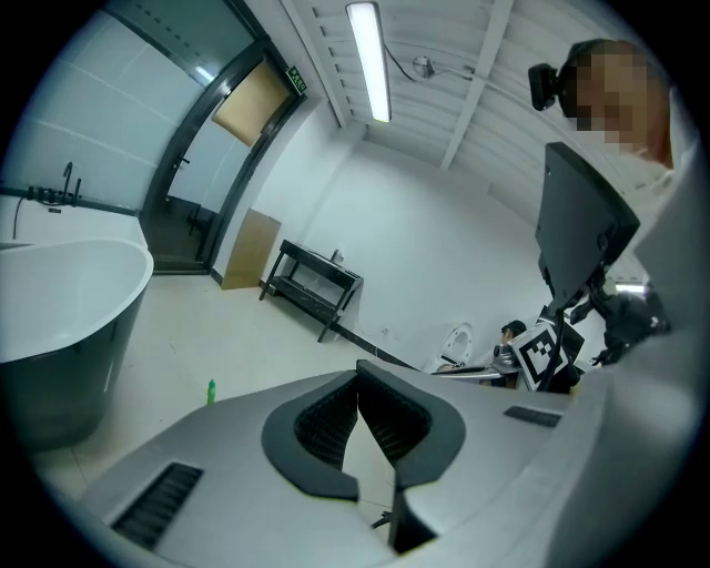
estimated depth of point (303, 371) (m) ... 1.3
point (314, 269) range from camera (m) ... 1.8
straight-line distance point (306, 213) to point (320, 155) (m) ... 0.9
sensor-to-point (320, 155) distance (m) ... 2.0
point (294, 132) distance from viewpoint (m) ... 1.5
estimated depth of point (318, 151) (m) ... 1.9
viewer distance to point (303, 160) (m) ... 1.8
